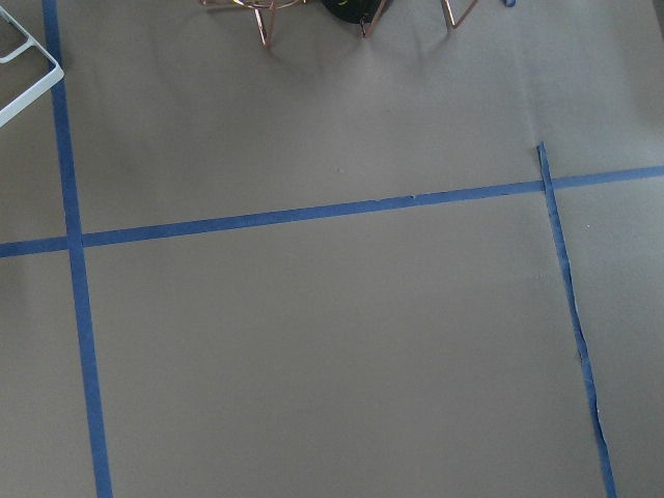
### From where this photo was taken, how far away is the spot at pixel (433,422) in meters? Roughly is fine.
I'd estimate 0.40 m.

### Report the depth value at the spot at pixel (40,451). (in meters) Roughly is fine.
Looks like 0.33 m.

### Depth-wise, the spot at pixel (631,327) or the spot at pixel (139,21): which comes first?
Going with the spot at pixel (139,21).

### How much distance separates the camera from the spot at pixel (422,42) in meters? Roughly is fine.
I'd estimate 0.44 m.

